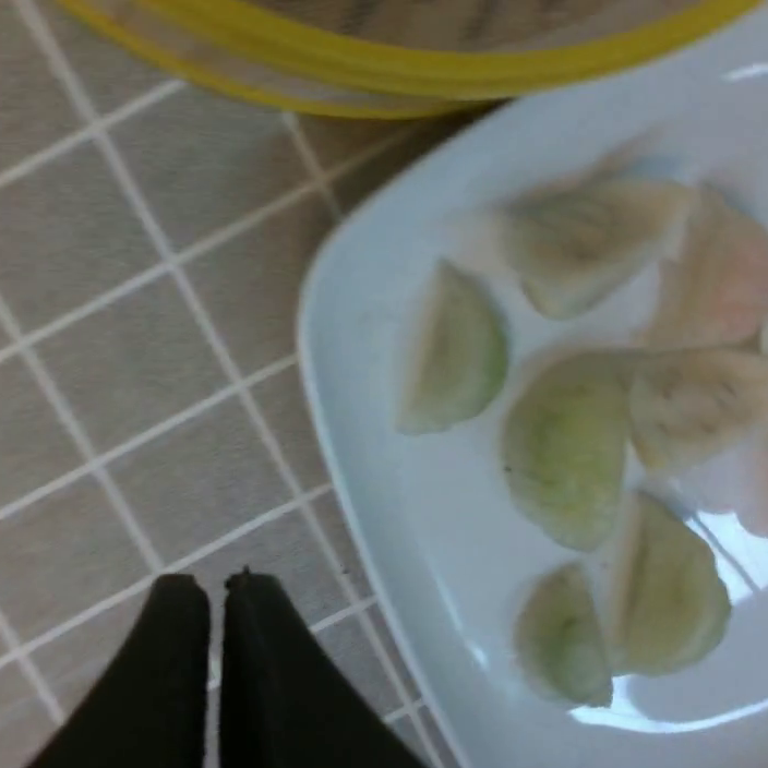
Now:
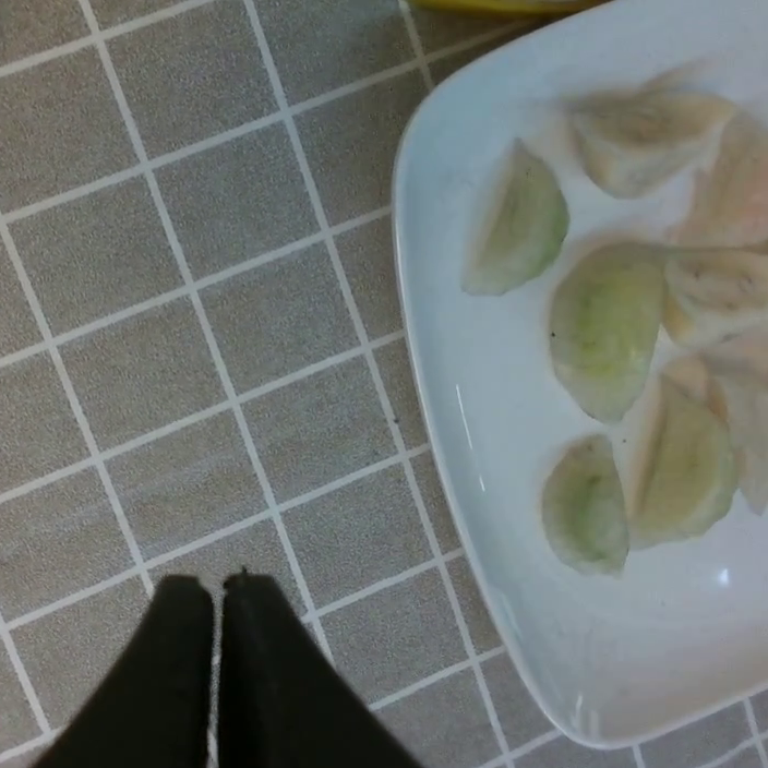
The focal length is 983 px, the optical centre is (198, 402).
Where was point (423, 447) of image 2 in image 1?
[373, 599]
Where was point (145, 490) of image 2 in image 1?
[76, 676]
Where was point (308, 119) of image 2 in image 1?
[198, 265]
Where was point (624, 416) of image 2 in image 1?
[598, 541]
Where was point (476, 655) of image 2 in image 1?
out of view
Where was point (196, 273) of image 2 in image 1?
[99, 447]
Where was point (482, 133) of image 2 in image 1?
[400, 261]
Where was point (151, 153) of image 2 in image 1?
[25, 328]
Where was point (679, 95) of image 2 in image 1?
[629, 183]
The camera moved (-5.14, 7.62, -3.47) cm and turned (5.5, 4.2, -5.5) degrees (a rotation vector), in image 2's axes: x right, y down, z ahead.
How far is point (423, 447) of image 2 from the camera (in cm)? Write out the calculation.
Match in image 1: (373, 599)
Lens distortion: small
Corrected for the turn = (373, 599) rotated by (-5.5, -4.2, 5.5) degrees = (278, 710)
Disparity in y = 710 - 447 = 263 px
Pixels from centre = 710 - 402 = 308 px
Depth = (focal length * move down - pixels from centre * move ahead) / disparity = (983 * 7.62 - 308 * (-3.47)) / 263 = (7490.46 - (-1068.76)) / 263 = 8559.22 / 263 = 32.5 cm
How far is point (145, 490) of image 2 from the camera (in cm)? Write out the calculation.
Match in image 1: (76, 676)
Lens distortion: small
Corrected for the turn = (76, 676) rotated by (-5.5, -4.2, 5.5) degrees = (-35, 768)
Disparity in y = 768 - 490 = 278 px
Pixels from centre = 768 - 402 = 366 px
Depth = (focal length * move down - pixels from centre * move ahead) / disparity = (983 * 7.62 - 366 * (-3.47)) / 278 = (7490.46 - (-1270.02)) / 278 = 8760.48 / 278 = 31.5 cm
